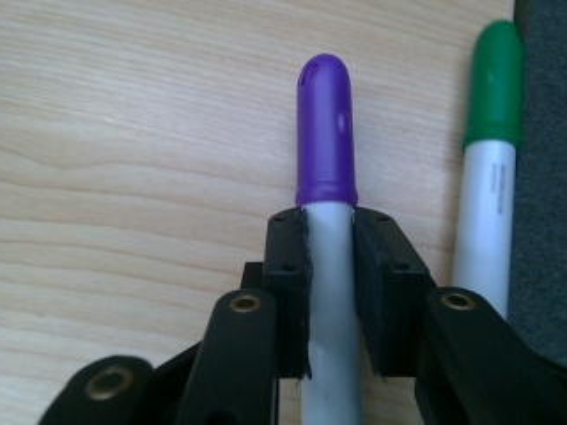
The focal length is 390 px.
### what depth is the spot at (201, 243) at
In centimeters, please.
12

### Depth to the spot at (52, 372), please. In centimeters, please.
12

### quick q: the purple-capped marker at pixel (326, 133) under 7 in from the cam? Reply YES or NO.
YES

